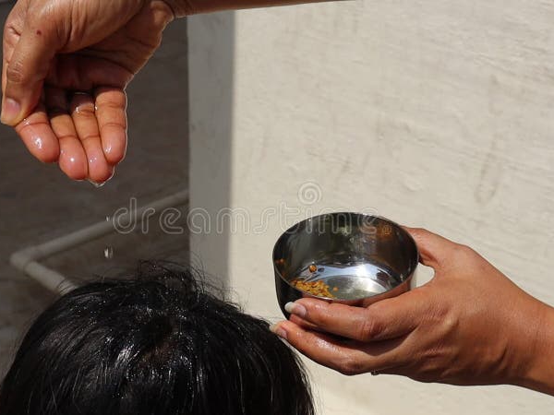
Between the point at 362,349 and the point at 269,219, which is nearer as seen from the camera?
the point at 362,349

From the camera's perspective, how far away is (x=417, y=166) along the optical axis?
7.58 feet

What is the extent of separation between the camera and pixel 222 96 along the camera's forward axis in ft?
8.75

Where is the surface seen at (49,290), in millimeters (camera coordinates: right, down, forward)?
(-968, 355, 3484)

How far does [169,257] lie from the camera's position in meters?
3.80

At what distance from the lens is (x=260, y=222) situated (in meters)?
2.73

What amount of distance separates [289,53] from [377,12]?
33 centimetres

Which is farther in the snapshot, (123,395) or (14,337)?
(14,337)

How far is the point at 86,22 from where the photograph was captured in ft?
5.55

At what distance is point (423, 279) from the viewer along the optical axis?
2412mm

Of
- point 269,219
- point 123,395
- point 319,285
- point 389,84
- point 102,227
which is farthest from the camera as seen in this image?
point 102,227

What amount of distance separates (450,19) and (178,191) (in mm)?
2580

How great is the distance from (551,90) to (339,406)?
1283 mm

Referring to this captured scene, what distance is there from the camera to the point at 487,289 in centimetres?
127

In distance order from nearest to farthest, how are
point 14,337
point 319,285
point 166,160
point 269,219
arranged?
point 319,285 → point 269,219 → point 14,337 → point 166,160

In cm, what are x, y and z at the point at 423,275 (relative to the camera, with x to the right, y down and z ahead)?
(42, 20, 240)

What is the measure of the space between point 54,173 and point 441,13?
9.87ft

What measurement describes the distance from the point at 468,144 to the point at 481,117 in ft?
0.28

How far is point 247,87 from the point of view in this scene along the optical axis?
258 centimetres

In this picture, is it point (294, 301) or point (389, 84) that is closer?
point (294, 301)

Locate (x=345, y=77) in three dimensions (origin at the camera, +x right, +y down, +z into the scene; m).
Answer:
(0.20, -0.37, 2.36)

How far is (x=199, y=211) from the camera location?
9.63 ft

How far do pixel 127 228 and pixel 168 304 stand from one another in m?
2.79
